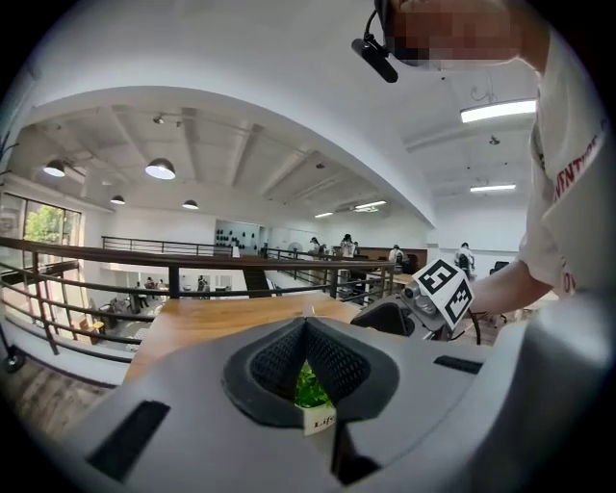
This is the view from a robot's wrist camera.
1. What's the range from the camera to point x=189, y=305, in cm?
Approximately 56.4 cm.
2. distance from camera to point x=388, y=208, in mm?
Roughly 5011 mm from the viewpoint.
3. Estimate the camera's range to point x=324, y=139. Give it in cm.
I'd estimate 118.0 cm.
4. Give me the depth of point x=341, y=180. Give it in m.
The camera is 4.282 m from point x=341, y=180.
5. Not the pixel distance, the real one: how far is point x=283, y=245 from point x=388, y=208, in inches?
It's about 178.5 in.
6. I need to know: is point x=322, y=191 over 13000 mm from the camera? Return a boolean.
false
